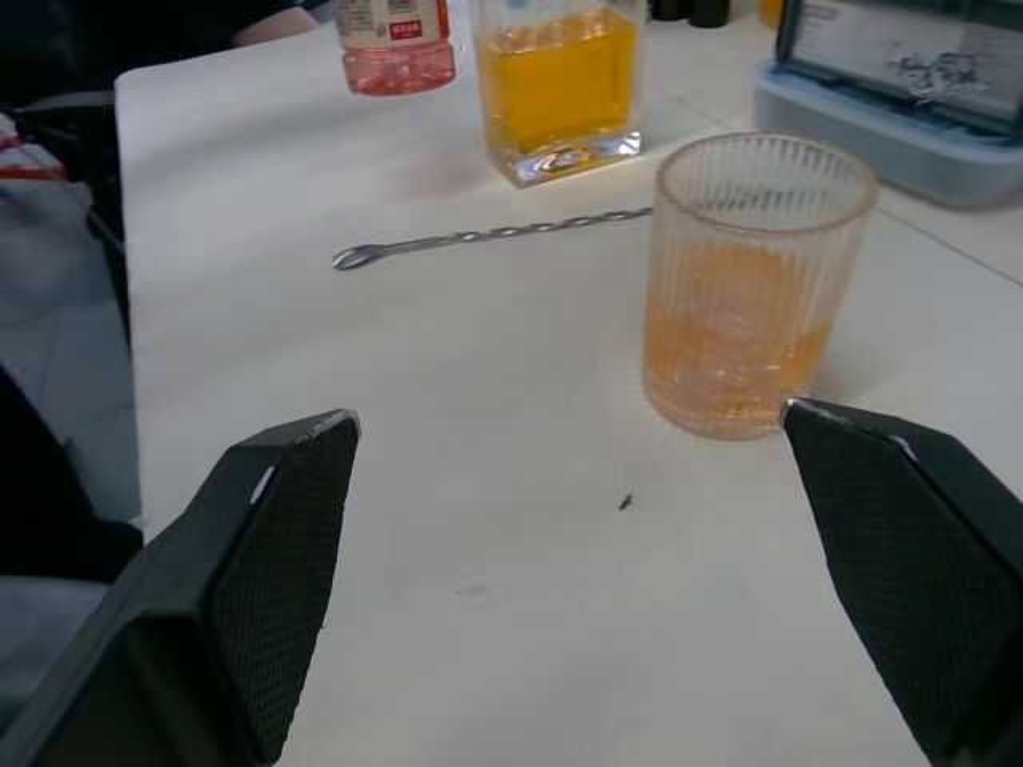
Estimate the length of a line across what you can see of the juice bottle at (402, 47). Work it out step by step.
True size ≈ 5.7 cm
Opposite edges: (344, 47), (451, 47)
Apparent size = 451 - 344 = 107 px
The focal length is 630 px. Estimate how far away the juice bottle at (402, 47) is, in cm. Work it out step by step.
Distance from the camera = focal length × true size / apparent size = 630 × 5.7 / 107 = 33.6 cm
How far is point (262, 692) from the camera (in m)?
0.066
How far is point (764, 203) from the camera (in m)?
0.234
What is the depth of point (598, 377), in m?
0.271
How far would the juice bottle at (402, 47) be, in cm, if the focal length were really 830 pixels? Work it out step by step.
Distance from the camera = focal length × true size / apparent size = 830 × 5.7 / 107 = 44.2 cm
